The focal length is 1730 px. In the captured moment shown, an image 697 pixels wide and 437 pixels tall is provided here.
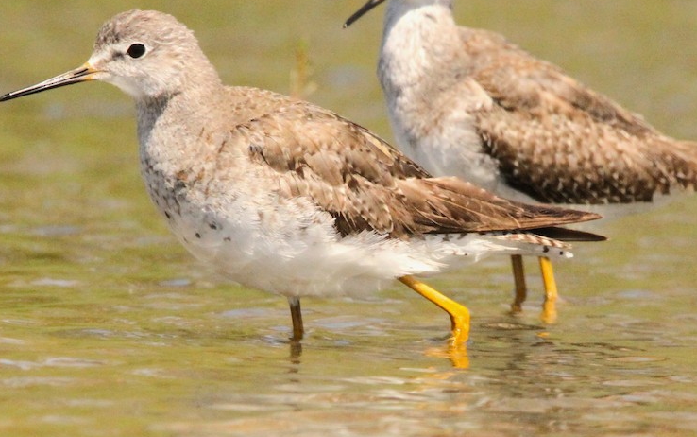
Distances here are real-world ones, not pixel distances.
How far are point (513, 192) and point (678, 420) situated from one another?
4.45 meters

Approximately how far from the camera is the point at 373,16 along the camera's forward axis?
2627 cm

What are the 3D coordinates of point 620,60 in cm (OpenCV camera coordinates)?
(372, -217, 2365)

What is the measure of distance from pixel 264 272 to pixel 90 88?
1087cm

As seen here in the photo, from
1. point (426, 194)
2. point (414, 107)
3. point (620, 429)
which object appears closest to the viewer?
point (620, 429)

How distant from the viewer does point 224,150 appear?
38.5ft

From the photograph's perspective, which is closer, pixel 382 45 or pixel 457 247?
pixel 457 247

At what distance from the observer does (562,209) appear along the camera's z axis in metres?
12.9

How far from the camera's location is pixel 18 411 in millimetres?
10205

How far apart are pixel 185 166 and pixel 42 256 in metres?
3.55

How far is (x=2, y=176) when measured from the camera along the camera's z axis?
17.5 m

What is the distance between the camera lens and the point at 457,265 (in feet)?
42.4

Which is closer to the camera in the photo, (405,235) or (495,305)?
(405,235)

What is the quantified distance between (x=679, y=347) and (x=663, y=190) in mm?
2697

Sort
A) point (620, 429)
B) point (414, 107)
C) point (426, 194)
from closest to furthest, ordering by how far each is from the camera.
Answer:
point (620, 429), point (426, 194), point (414, 107)

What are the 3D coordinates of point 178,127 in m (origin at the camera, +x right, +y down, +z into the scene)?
(-1.19, -0.63, 12.00)

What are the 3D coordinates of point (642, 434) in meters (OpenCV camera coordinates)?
(1.78, 1.30, 10.45)

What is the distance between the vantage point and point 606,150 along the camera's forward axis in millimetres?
15113

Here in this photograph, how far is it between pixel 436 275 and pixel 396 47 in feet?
6.79

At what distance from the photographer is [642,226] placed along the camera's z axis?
686 inches

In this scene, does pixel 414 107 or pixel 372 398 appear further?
pixel 414 107

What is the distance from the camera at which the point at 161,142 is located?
471 inches

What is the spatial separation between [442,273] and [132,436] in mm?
6050
